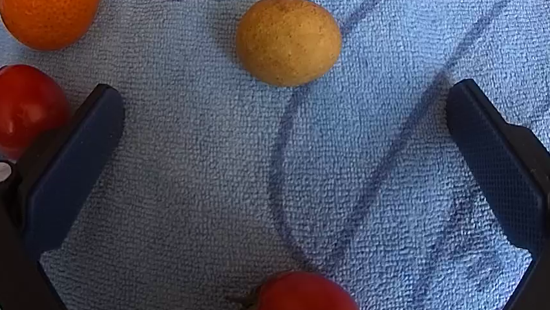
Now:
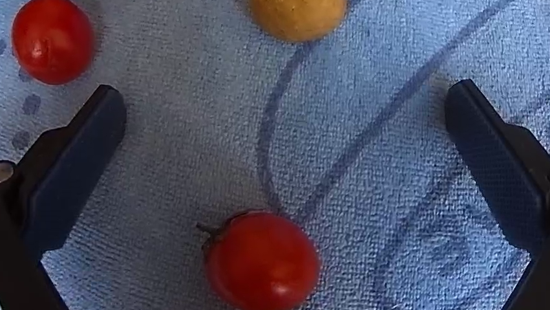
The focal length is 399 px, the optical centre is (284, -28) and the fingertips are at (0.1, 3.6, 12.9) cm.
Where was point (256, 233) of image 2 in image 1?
[288, 294]
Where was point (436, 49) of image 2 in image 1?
[437, 69]
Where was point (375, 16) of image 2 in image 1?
[370, 44]
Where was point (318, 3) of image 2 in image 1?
[315, 44]
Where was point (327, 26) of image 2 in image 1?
[327, 65]
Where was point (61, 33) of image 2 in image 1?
[33, 107]
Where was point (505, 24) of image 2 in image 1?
[501, 32]
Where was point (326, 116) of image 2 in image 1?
[337, 159]
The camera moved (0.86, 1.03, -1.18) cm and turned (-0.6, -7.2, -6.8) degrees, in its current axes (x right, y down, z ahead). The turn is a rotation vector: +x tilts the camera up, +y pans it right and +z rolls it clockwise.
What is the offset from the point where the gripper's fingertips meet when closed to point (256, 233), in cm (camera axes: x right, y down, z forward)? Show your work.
In image 1: (288, 294)
Lens distortion: too large to triangulate
Depth ≈ 8.0 cm
Right of the camera ≈ -0.7 cm
Down from the camera ≈ 6.2 cm
Offset = (right, down, depth) − fingertips = (-0.7, 6.2, 8.0) − (0.1, 3.6, 12.9) = (-0.8, 2.6, -4.9) cm
Between the fingers? no
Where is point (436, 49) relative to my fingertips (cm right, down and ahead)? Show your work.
In image 1: (437, 69)
Lens distortion: large, but it has little effect on this depth
Corrected for the turn = (437, 69) rotated by (0.6, 7.2, 6.8) degrees = (484, 91)
Disparity in x = 484 − 436 = 48 px
Pixels from centre = 484 − 284 = 200 px
Depth = (focal length × move right − pixels from centre × move ahead) ÷ disparity = (399 × 0.86 − 200 × (-1.18)) ÷ 48 = (343.14 − (-236)) ÷ 48 = 579.14 ÷ 48 = 12.1 cm
Right of the camera ≈ 4.9 cm
Down from the camera ≈ 2.5 cm
Offset = (right, down, depth) − fingertips = (4.9, 2.5, 12.1) − (0.1, 3.6, 12.9) = (4.8, -1.1, -0.8) cm
Between the fingers? maybe
